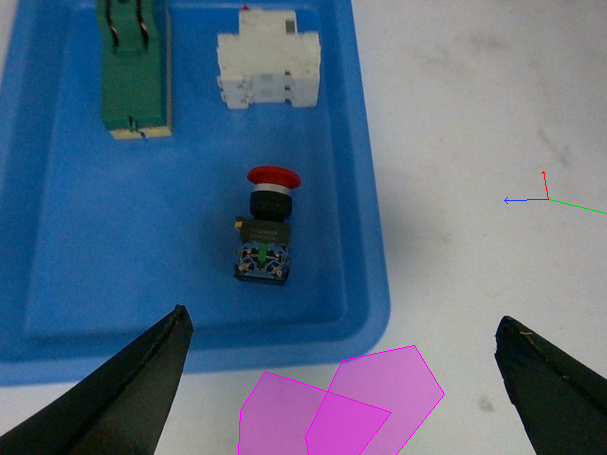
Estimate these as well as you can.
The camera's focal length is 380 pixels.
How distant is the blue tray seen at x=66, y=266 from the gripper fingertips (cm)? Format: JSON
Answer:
{"result_cm": 23.1}
